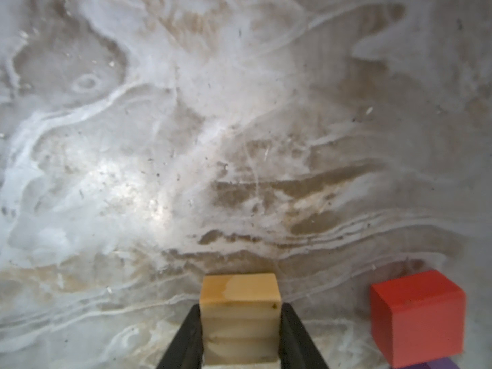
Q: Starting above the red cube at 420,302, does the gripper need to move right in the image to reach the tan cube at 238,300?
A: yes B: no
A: B: no
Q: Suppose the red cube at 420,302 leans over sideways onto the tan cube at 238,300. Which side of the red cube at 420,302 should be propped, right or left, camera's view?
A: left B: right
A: A: left
